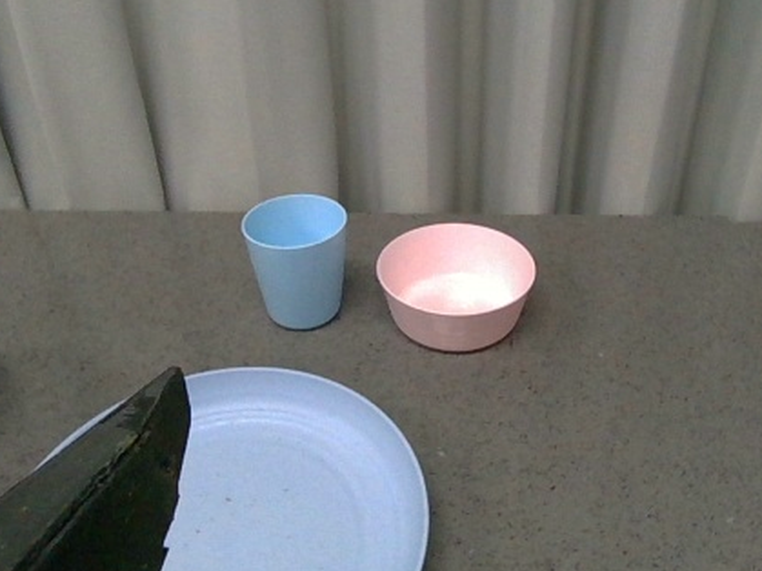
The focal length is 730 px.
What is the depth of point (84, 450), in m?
0.08
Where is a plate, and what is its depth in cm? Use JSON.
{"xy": [295, 542], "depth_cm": 38.6}
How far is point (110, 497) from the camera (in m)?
0.08
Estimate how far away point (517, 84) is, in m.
0.67
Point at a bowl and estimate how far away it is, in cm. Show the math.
Location: (457, 279)
Edge pixels: (384, 287), (530, 287)
Size in pixels = 530 − 384 = 146 px
True size ≈ 11.2 cm
Depth = focal length × true size / size in pixels = 730 × 11.2 / 146 = 56.0 cm
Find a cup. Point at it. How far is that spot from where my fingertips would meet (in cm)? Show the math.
Where the fingertips would meet: pixel (468, 385), depth ≈ 10.0 cm
Cup: pixel (284, 270), depth ≈ 51.6 cm
Forward = object depth − fingertip depth = 51.6 − 10.0 = 41.6 cm
Right of the fingertips ≈ -9.8 cm
Down from the fingertips ≈ 1.1 cm
Distance = √(forward² + right² + down²) = √(41.6² + (-9.8)² + 1.1²) = 42.8 cm
